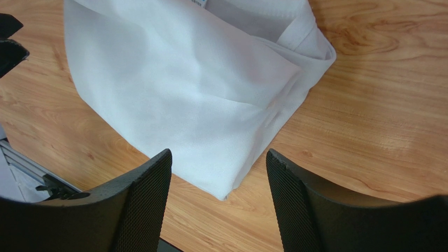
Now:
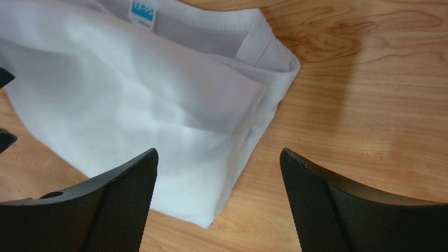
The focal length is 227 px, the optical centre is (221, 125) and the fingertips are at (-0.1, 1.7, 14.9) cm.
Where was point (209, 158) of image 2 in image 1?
[238, 130]
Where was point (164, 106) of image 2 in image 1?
[207, 78]
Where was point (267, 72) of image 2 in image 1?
[304, 58]
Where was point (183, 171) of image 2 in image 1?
[212, 139]
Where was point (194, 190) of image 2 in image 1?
[219, 159]
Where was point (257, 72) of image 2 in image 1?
[295, 56]
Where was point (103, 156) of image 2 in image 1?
[140, 119]
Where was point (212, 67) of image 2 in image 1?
[257, 45]
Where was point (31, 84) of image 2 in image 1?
[90, 45]
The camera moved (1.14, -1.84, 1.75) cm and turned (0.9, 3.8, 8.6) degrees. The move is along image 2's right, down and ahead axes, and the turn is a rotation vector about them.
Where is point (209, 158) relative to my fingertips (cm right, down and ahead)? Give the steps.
In image 1: (238, 130)
Lens distortion: small
With the camera's turn undone = (238, 130) rotated by (-0.9, -3.8, -8.6) degrees = (224, 132)
Disparity in y = 132 - 158 = -26 px
Pixels from centre = 132 - 125 = 7 px
Depth = (focal length * move down - pixels from centre * move ahead) / disparity = (227 * (-1.84) - 7 * 1.75) / (-26) = (-417.68 - 12.25) / (-26) = -429.93 / (-26) = 16.5 cm
Right of the camera = (x - centre x) * depth / focal length = (209 - 221) * 16.5 / 227 = -0.9 cm
Down from the camera = (y - centre y) * depth / focal length = (158 - 125) * 16.5 / 227 = 2.4 cm
From the fingertips = (right, down, depth) - fingertips = (-0.9, 2.4, 16.5) - (-0.1, 1.7, 14.9) = (-0.8, 0.7, 1.6) cm
Is that point where the fingertips would close? maybe
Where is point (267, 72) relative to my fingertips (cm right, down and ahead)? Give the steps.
In image 1: (304, 58)
Lens distortion: small
With the camera's turn undone = (304, 58) rotated by (-0.9, -3.8, -8.6) degrees = (277, 53)
Disparity in y = 53 - 72 = -19 px
Pixels from centre = 53 - 125 = -72 px
Depth = (focal length * move down - pixels from centre * move ahead) / disparity = (227 * (-1.84) - (-72) * 1.75) / (-19) = (-417.68 - (-126)) / (-19) = -291.68 / (-19) = 15.4 cm
Right of the camera = (x - centre x) * depth / focal length = (267 - 221) * 15.4 / 227 = 3.1 cm
Down from the camera = (y - centre y) * depth / focal length = (72 - 125) * 15.4 / 227 = -3.6 cm
From the fingertips = (right, down, depth) - fingertips = (3.1, -3.6, 15.4) - (-0.1, 1.7, 14.9) = (3.2, -5.3, 0.5) cm
Is that point where the fingertips would close? no
